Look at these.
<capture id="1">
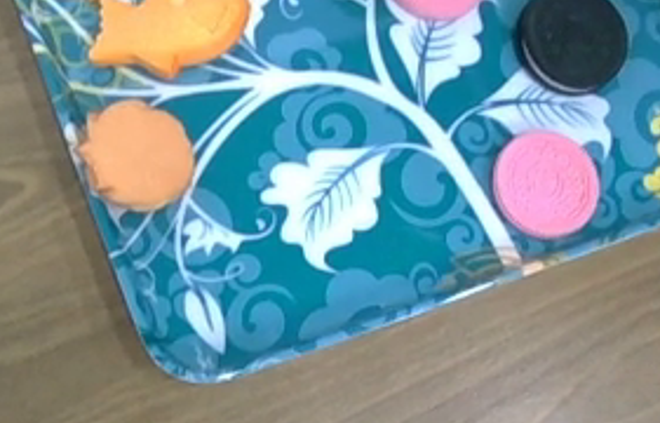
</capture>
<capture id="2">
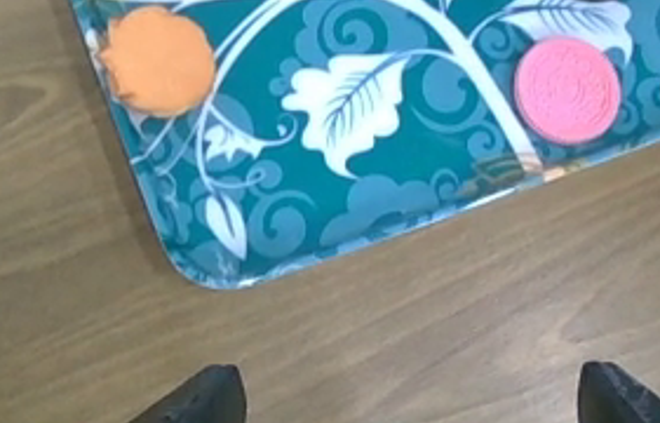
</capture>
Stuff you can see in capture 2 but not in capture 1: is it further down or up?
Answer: down
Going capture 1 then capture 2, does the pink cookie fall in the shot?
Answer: no
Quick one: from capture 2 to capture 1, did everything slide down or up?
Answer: down
